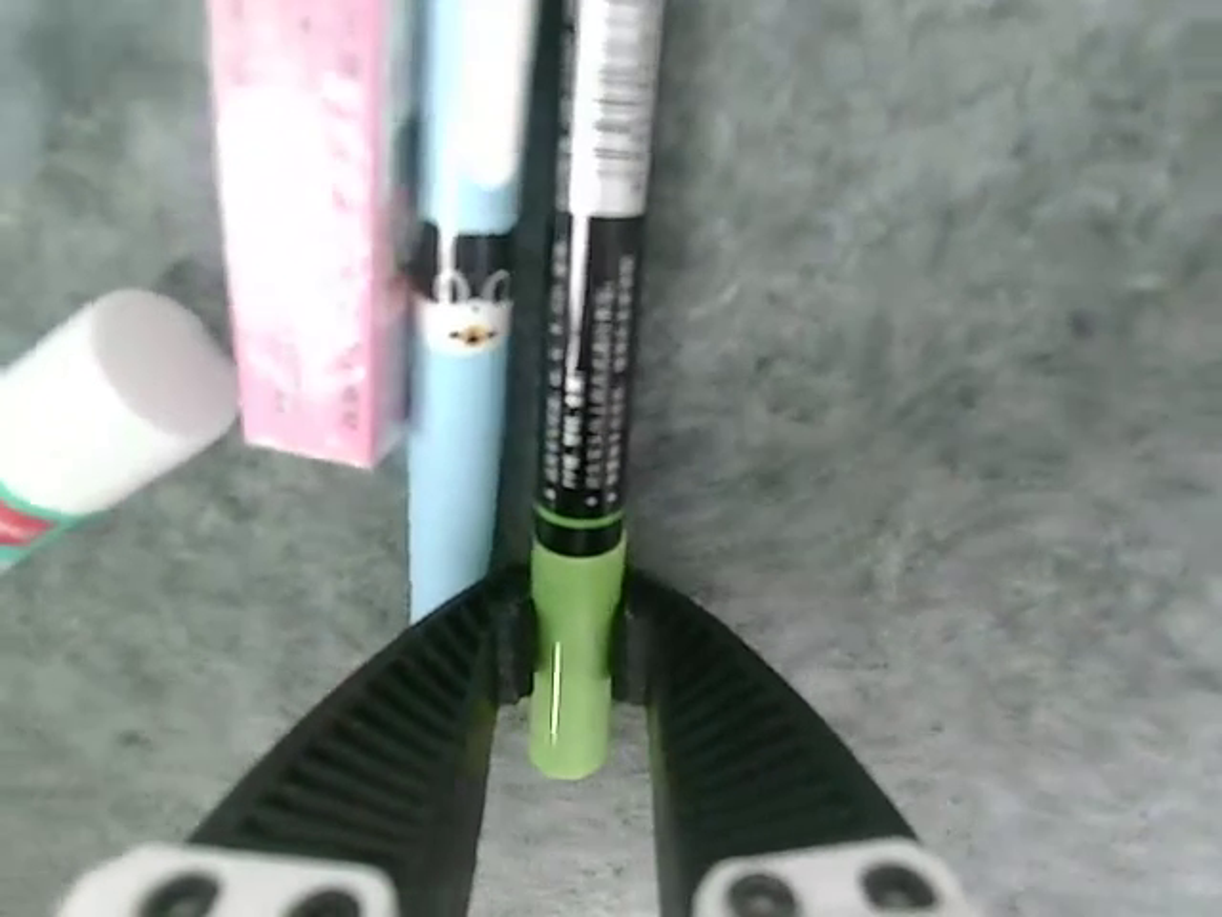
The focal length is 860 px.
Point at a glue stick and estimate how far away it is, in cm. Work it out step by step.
Location: (125, 392)
Edge pixels: (38, 342), (132, 493)
Span in the image = √((132 − 38)² + (493 − 342)²) = 178 px
Physical span ≈ 2.0 cm
Depth = focal length × physical span / span in the image = 860 × 2.0 / 178 = 9.7 cm
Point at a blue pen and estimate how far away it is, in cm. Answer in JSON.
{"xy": [478, 48], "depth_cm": 7.6}
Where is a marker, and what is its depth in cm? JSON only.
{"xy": [613, 37], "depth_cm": 7.7}
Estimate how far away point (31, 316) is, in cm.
11.0
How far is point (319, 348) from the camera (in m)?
0.088
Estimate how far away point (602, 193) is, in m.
0.081
